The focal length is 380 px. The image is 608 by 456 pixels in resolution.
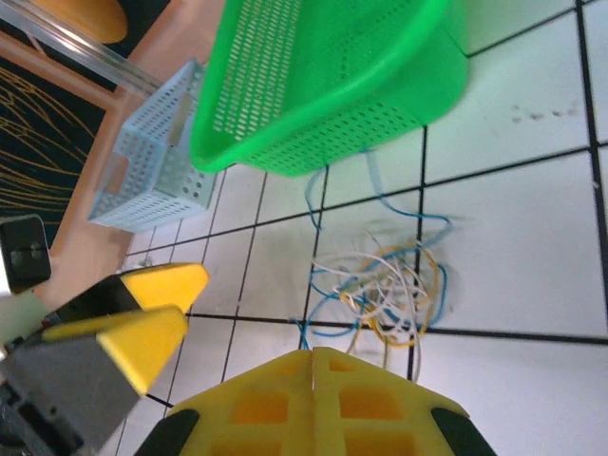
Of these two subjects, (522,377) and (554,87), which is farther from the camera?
(554,87)

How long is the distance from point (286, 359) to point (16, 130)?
0.810 metres

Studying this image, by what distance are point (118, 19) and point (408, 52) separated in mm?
705

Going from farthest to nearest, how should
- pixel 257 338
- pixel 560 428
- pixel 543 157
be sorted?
pixel 257 338 > pixel 543 157 > pixel 560 428

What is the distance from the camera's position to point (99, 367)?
0.533ft

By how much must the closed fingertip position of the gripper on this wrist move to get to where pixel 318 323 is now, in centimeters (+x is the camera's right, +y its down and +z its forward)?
(1.0, 3.7, 20.2)

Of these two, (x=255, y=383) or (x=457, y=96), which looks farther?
(x=457, y=96)

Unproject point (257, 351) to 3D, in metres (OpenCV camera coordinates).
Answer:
(-0.041, 0.107, 0.335)

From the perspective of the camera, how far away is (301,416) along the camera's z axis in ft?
0.202

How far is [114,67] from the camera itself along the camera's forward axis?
30.67 inches

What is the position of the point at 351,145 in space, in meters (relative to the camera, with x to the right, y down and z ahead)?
(0.038, -0.069, 0.301)

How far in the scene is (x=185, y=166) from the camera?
48.7 cm

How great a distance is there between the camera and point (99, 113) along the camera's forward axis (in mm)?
769

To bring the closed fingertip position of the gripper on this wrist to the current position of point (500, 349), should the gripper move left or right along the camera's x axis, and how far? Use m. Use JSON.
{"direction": "right", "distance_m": 0.101}

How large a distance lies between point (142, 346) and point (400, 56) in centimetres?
18.8

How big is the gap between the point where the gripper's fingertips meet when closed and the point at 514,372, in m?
0.146

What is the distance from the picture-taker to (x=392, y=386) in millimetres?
71

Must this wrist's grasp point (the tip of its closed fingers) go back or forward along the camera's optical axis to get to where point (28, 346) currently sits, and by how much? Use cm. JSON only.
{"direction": "forward", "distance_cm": 6.9}

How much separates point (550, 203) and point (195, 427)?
0.213m

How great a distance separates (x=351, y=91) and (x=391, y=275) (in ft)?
0.410

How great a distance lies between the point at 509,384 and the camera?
0.187 metres

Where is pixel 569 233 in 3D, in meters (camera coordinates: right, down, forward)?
(0.136, 0.001, 0.191)

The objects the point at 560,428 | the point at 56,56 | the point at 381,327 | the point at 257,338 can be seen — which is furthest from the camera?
the point at 56,56

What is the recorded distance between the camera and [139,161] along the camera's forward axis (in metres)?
0.724

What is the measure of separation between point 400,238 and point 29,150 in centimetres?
72.3

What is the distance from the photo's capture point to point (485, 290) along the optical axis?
0.693 feet

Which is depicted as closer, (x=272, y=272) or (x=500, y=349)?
(x=500, y=349)
